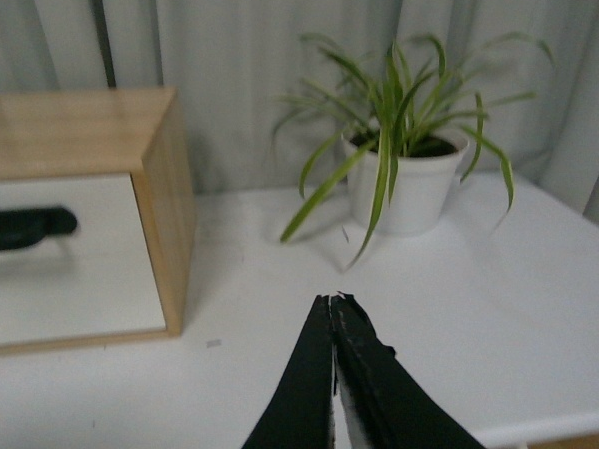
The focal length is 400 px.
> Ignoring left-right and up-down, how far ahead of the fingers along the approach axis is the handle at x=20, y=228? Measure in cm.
19.1 centimeters or so.
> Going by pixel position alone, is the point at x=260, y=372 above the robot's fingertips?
No.
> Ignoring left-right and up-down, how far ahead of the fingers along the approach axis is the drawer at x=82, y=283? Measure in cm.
21.7 centimeters or so.
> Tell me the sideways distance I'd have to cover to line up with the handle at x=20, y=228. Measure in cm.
Something like 21.6 centimeters left.
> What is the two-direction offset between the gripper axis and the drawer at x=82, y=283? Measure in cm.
Go 19.6 centimeters left and 17.7 centimeters down.
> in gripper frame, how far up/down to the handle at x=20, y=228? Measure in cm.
Move 9.9 centimeters down.
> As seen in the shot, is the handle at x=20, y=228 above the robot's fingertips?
Yes.
